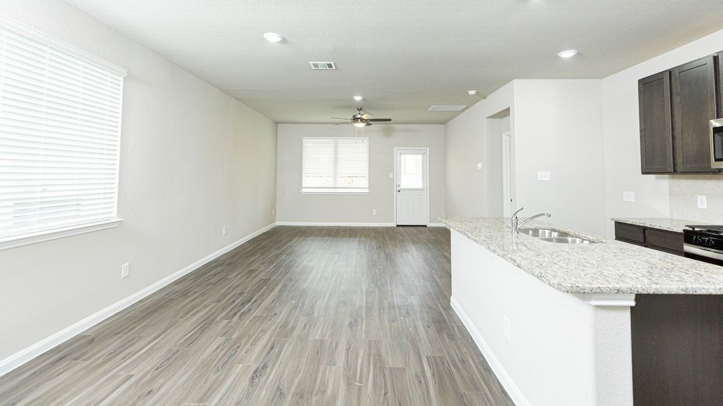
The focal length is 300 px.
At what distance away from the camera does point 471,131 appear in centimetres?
588

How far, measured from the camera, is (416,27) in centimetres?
276

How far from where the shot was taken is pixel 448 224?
275 cm

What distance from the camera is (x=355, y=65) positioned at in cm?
365

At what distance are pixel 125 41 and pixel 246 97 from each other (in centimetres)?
229

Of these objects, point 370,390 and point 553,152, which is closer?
point 370,390

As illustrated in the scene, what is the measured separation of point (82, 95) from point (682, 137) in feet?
17.6

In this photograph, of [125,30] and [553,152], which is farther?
[553,152]

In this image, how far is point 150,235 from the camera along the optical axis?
3252 mm

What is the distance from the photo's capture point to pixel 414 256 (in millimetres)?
4852

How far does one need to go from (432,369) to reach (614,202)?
3829mm

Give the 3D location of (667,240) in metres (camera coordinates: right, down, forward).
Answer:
(2.74, 0.34, 2.67)

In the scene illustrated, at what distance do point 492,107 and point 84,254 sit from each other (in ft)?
17.9

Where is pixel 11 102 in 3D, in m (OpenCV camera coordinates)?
(-2.29, -0.66, 1.95)

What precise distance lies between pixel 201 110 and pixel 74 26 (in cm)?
183

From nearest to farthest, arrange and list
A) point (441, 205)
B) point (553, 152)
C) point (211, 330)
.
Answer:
point (211, 330)
point (553, 152)
point (441, 205)

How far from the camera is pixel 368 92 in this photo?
4812 millimetres

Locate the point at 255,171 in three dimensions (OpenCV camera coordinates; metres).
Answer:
(-2.26, -0.67, 6.36)

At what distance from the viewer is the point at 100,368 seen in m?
1.93

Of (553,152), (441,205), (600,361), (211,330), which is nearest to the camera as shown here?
(600,361)

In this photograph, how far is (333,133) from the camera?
783 centimetres

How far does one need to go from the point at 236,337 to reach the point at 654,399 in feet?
7.94

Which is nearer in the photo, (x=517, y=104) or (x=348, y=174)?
(x=517, y=104)
